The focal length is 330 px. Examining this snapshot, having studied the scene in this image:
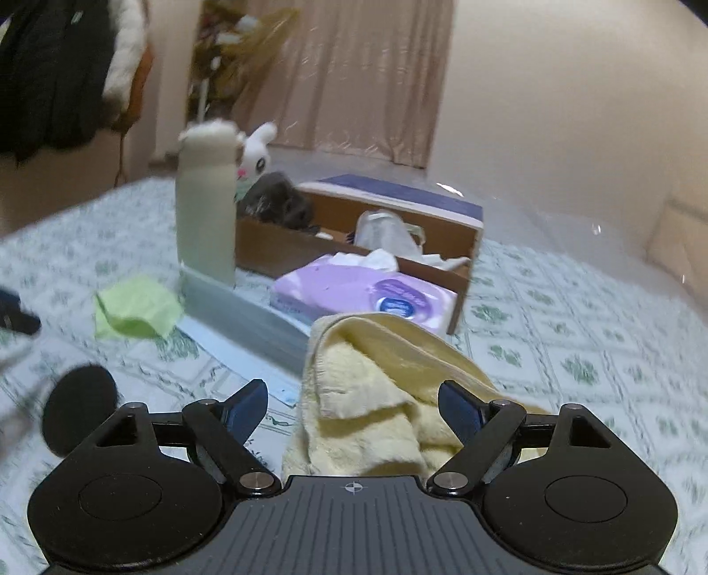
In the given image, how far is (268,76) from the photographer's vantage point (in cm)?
183.3

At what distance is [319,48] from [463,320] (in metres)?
2.21

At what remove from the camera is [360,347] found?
188mm

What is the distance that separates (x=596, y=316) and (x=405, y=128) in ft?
5.96

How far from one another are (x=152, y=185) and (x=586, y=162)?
1.65 metres

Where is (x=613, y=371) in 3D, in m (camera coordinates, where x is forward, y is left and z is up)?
(0.297, -0.309, -0.078)

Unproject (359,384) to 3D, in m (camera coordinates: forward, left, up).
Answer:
(0.170, -0.004, -0.041)

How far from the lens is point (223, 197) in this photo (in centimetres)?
29.6

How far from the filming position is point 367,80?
5.801ft

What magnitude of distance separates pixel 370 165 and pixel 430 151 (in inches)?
17.66

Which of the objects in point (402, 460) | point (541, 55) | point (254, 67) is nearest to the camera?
point (402, 460)

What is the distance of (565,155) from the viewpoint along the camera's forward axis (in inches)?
43.84

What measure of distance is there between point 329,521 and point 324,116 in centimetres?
228.1

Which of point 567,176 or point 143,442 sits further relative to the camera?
point 567,176

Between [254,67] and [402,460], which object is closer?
[402,460]

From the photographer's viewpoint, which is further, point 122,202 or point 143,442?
point 122,202

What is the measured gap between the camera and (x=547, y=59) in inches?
36.57

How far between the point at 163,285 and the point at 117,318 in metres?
0.09

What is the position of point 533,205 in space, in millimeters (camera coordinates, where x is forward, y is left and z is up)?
(1253, -792, 441)

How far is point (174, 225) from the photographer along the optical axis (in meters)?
0.51

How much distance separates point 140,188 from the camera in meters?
0.68

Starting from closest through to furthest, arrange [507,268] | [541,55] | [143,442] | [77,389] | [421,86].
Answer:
[143,442] → [77,389] → [507,268] → [541,55] → [421,86]

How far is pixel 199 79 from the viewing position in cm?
146.1
